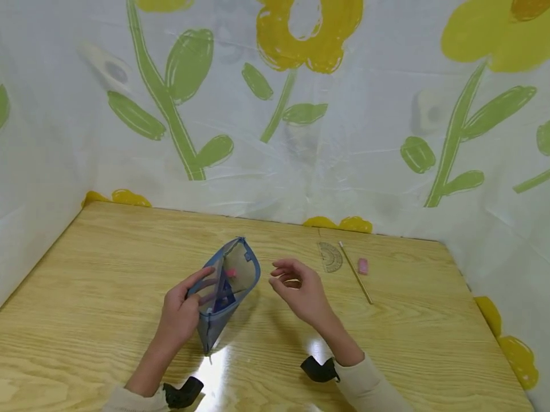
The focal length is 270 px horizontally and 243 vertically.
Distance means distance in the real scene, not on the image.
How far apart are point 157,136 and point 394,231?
66.7 centimetres

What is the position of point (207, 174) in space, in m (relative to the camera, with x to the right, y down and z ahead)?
(-0.160, -0.084, 0.645)

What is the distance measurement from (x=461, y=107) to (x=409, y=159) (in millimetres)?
145

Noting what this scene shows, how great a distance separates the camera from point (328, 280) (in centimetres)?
62.4

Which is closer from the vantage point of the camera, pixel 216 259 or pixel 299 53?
pixel 299 53

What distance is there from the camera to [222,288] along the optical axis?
1.786 ft

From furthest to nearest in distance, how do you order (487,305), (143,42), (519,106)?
(487,305) > (519,106) > (143,42)

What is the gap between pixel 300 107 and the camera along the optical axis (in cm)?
51.1

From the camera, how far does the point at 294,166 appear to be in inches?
23.95

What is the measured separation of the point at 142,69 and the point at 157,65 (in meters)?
0.031

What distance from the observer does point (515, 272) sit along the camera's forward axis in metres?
0.558

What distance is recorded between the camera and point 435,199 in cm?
68.1

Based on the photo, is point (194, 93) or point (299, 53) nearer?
point (299, 53)

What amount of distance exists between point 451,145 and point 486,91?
12.5 centimetres

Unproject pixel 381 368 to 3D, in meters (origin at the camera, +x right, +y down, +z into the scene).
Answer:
(0.202, 0.340, 0.499)

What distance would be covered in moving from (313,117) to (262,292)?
41.4 cm

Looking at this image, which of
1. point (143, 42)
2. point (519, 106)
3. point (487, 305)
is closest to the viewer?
point (143, 42)

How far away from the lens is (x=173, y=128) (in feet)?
1.825

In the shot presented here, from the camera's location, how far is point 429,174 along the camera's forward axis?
0.629 m

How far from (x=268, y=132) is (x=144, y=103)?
24.3 cm

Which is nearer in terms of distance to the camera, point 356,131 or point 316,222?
point 356,131

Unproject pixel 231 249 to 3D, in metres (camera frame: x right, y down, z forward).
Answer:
(-0.096, 0.107, 0.603)

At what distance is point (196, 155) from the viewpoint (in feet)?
1.984
